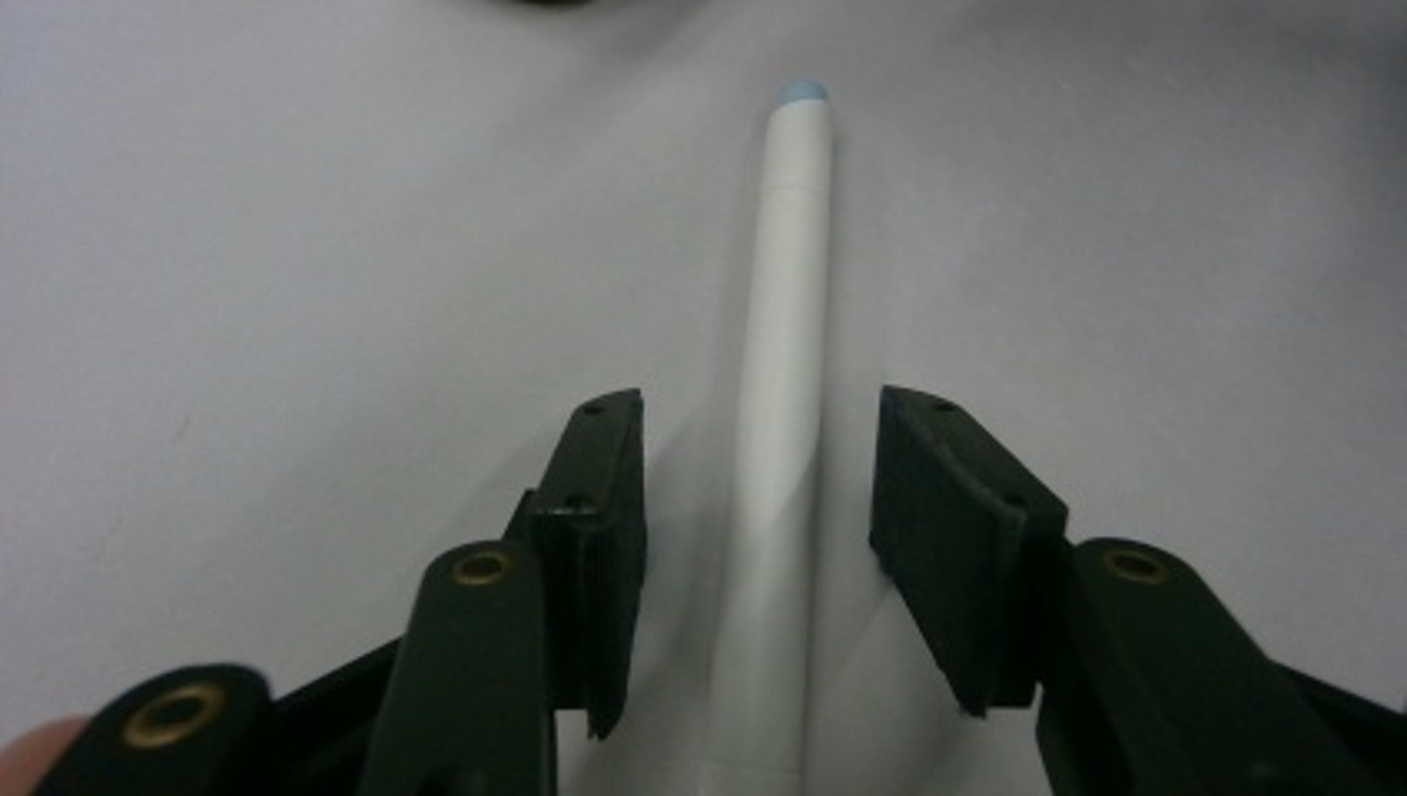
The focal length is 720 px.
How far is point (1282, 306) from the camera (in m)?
0.132
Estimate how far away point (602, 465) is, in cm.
7.9
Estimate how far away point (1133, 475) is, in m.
0.118
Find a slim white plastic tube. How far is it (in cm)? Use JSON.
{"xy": [764, 621], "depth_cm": 10.5}
